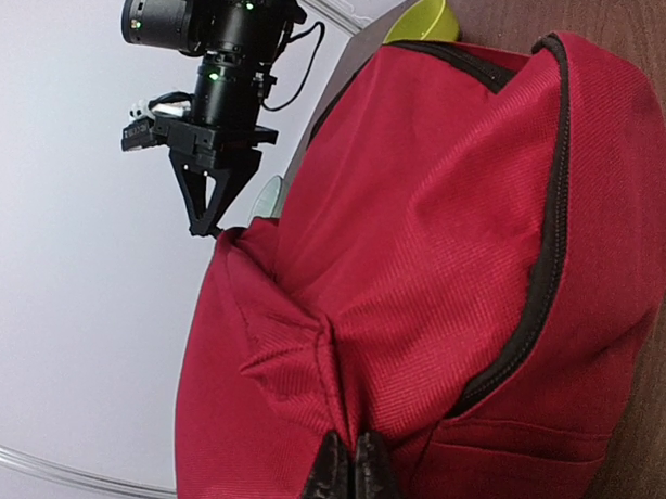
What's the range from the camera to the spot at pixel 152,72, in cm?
Approx. 60.9 cm.

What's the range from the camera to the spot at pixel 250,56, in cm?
Approx. 24.0 cm.

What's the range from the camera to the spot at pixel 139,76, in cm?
Approx. 59.9 cm.

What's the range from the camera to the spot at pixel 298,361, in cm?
Approx. 10.5 cm.

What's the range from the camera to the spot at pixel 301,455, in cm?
Approx. 9.7 cm.

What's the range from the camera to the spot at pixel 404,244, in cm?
Approx. 10.3 cm.

